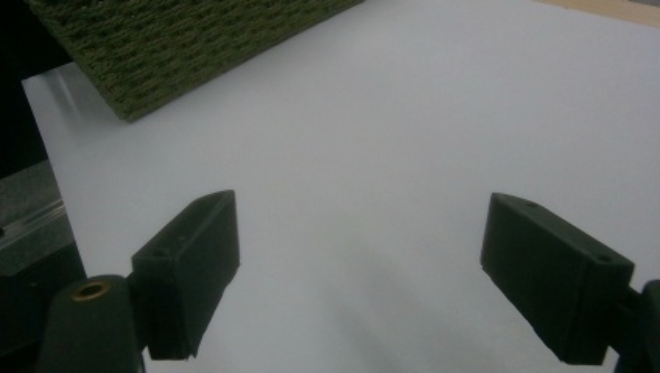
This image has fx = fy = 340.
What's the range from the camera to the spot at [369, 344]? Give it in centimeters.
17.2 cm
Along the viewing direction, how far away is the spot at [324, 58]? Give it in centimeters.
35.9 cm
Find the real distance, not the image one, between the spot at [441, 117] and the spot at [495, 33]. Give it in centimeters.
14.9 cm
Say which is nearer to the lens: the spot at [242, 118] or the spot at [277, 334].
the spot at [277, 334]
